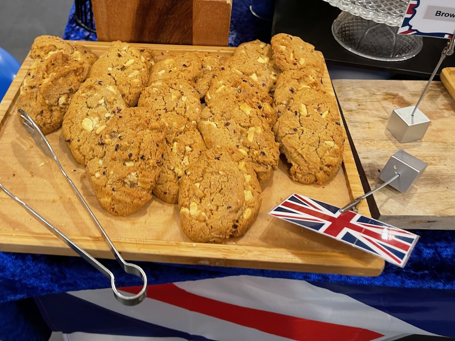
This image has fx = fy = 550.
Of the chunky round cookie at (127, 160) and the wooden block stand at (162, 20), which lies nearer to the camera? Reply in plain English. Between the chunky round cookie at (127, 160) and the wooden block stand at (162, 20), the one that comes first in depth is the chunky round cookie.
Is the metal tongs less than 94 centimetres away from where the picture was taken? Yes.
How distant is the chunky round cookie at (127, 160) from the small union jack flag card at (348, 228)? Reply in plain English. The estimated distance from the chunky round cookie at (127, 160) to the small union jack flag card at (348, 228) is 19 centimetres.
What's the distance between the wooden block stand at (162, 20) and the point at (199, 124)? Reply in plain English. The distance of the wooden block stand at (162, 20) from the point at (199, 124) is about 15 centimetres.
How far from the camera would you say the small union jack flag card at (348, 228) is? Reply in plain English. The small union jack flag card at (348, 228) appears at a camera distance of 42 centimetres.
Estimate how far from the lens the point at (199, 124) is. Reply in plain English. The point at (199, 124) lies at roughly 51 centimetres from the camera.
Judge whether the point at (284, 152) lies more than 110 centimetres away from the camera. No.
